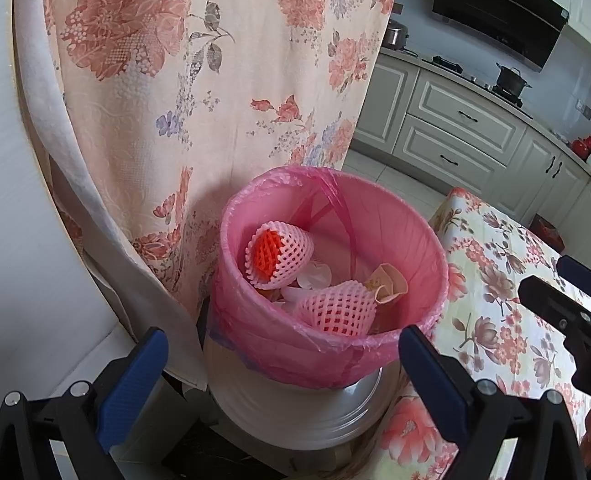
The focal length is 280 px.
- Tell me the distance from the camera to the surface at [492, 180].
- ~57.8in
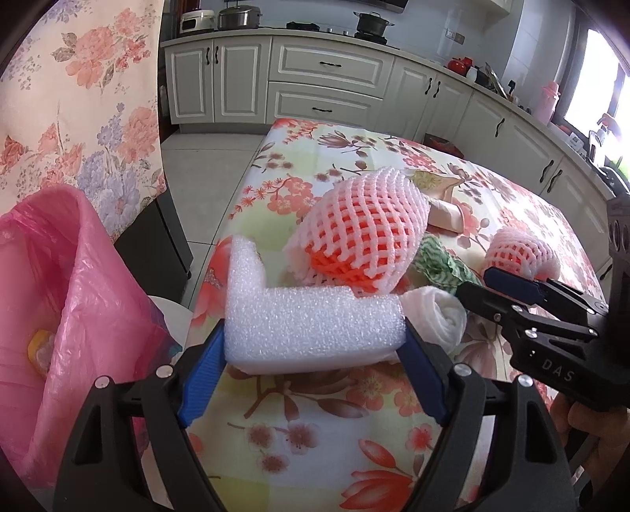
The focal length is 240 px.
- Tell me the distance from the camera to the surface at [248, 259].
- ~5.0in
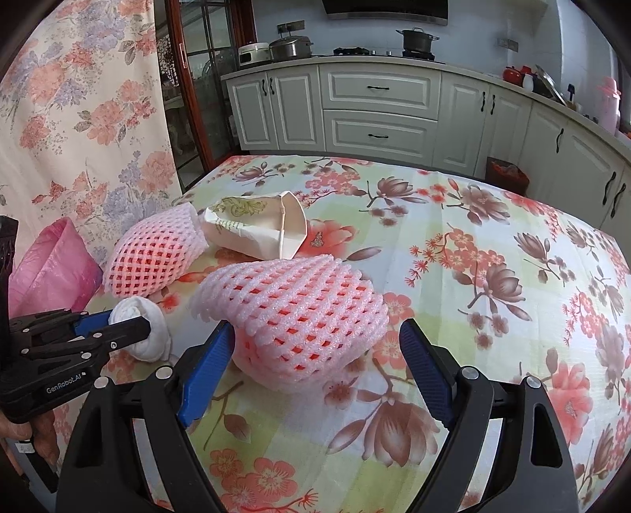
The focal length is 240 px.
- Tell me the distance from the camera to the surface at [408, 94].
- ~43.4in
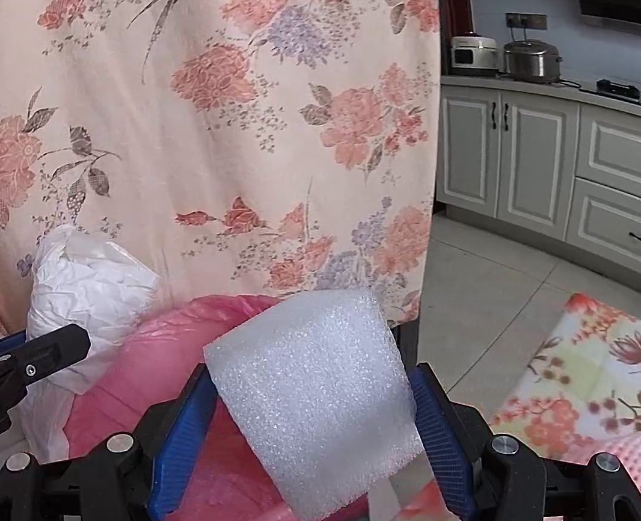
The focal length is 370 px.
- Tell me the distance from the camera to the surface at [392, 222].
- ~22.9in
